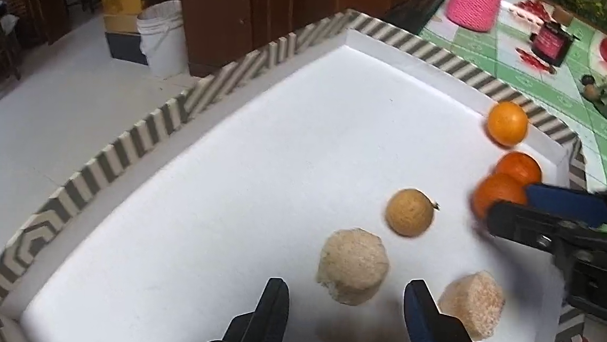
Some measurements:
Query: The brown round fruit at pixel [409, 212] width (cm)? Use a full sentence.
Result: The real width of the brown round fruit at pixel [409, 212] is roughly 2.3 centimeters.
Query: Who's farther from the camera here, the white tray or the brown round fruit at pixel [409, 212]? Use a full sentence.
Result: Of the white tray and the brown round fruit at pixel [409, 212], the camera is farther from the white tray.
